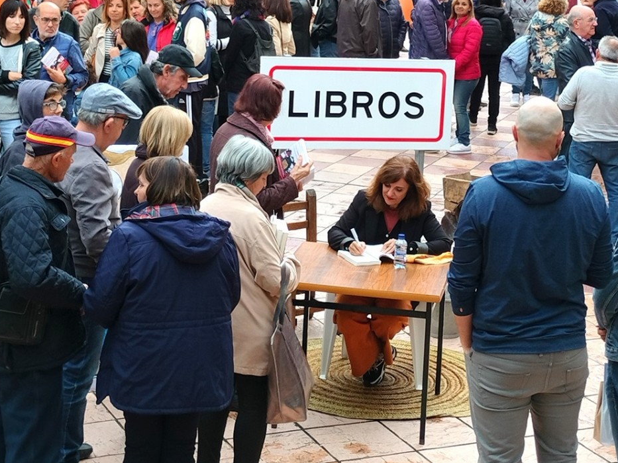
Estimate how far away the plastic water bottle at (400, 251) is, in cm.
527.3
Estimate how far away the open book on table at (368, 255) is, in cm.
529.3
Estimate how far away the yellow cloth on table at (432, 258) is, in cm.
535.2
